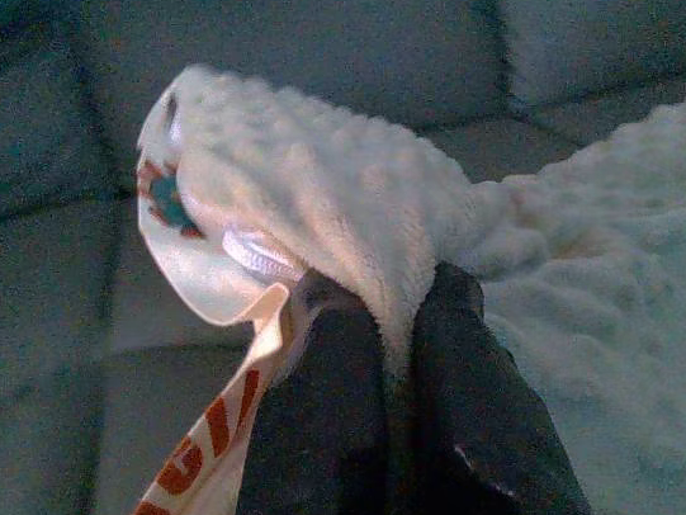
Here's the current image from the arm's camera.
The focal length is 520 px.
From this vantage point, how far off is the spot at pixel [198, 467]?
101 millimeters.

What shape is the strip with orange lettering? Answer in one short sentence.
It is a long, narrow band.

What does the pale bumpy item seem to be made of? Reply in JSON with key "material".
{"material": "plush fabric"}

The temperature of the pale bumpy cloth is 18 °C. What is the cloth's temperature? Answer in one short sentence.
The cloth's temperature is 18 °C.

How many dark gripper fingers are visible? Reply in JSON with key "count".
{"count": 2}

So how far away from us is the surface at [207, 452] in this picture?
100 millimeters.

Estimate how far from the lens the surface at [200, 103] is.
156 millimeters.

